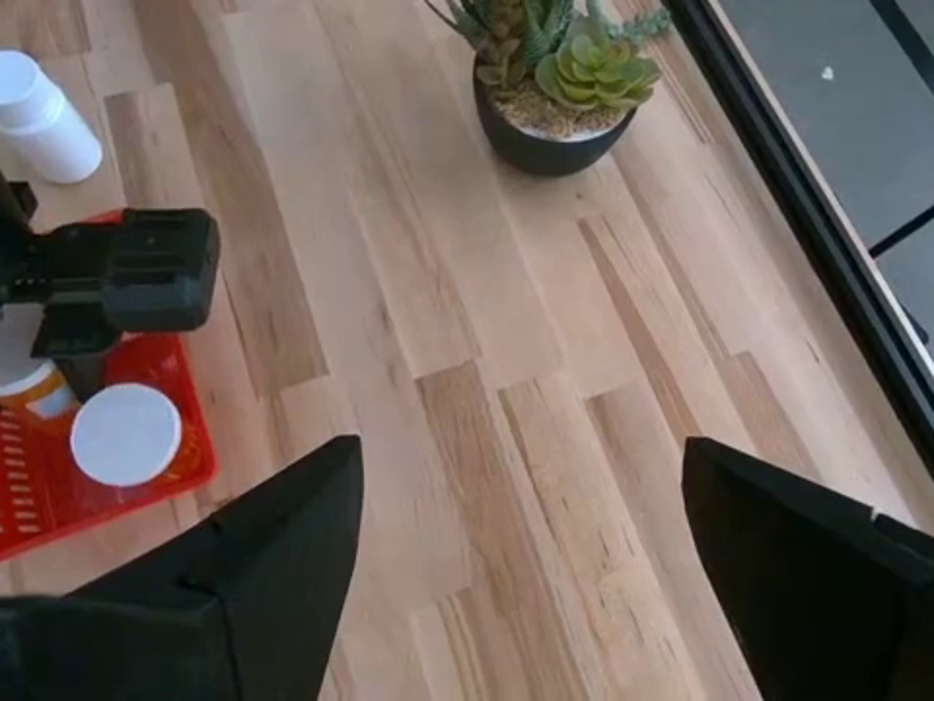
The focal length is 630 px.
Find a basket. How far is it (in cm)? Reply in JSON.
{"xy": [22, 499], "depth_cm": 31.2}
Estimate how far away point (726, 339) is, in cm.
39.4
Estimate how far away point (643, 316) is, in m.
0.39
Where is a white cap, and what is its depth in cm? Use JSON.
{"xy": [125, 427], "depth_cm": 28.0}
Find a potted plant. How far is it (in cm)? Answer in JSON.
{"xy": [567, 78], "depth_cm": 35.6}
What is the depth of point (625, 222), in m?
0.41
